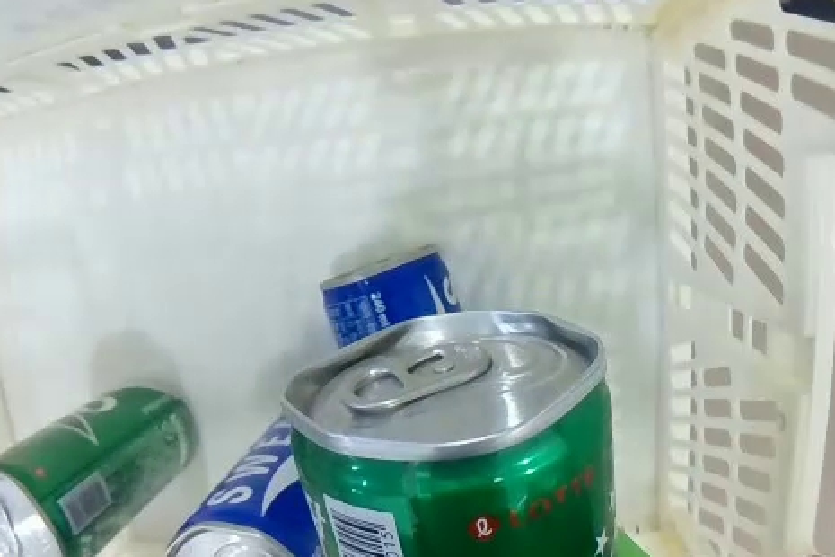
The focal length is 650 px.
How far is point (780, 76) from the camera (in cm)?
15.0
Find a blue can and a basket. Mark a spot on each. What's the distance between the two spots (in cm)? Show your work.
Blue can: pixel (392, 290), depth ≈ 23.6 cm
Basket: pixel (715, 132), depth ≈ 20.7 cm
Offset in the image plane ≈ 12.5 cm
Depth offset = 23.6 - 20.7 = 2.9 cm
Straight-line distance = sqrt(offset in the image plane^2 + depth offset^2) = sqrt(12.5^2 + 2.9^2) = 12.8 cm
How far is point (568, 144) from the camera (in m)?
0.272
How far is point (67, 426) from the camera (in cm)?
22.0
